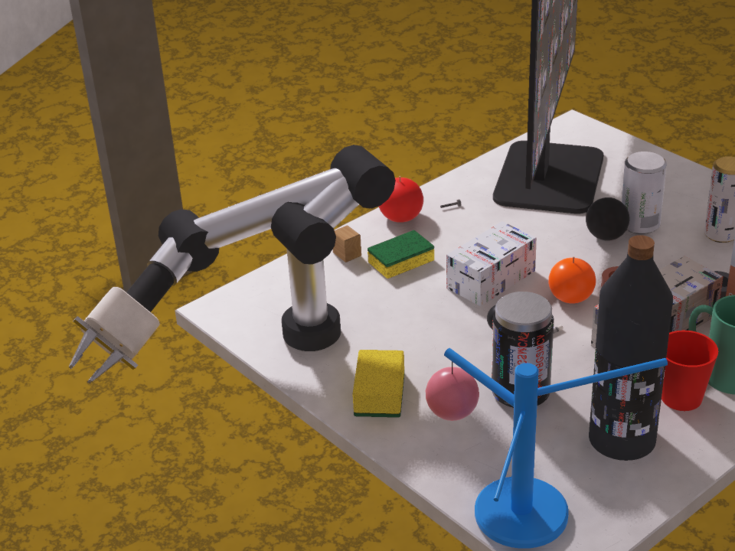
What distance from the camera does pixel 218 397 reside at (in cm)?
302.8

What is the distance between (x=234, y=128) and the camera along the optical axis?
4.131 m

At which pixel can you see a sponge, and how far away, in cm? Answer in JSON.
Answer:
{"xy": [400, 254], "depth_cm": 200.1}

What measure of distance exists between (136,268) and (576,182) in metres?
1.496

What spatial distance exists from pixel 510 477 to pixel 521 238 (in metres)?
0.478

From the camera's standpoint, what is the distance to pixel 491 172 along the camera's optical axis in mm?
2252

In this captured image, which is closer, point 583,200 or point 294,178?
point 583,200

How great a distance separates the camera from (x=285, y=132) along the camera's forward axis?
13.450 feet

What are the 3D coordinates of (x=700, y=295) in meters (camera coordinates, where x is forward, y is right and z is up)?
(1.827, 0.481, -0.028)

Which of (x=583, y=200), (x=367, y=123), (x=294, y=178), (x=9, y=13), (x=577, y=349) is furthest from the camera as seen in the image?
(x=9, y=13)

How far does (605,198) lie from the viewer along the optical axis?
6.679 ft

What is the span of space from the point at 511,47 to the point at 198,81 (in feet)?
3.691

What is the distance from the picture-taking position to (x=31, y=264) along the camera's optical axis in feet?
11.585

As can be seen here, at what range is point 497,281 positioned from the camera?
193.2 cm

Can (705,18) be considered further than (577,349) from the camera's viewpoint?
Yes

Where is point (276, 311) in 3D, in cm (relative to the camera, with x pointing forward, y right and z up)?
(194.0, -14.0, -5.5)

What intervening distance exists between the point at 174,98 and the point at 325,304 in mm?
2639

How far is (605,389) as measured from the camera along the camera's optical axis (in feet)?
5.223
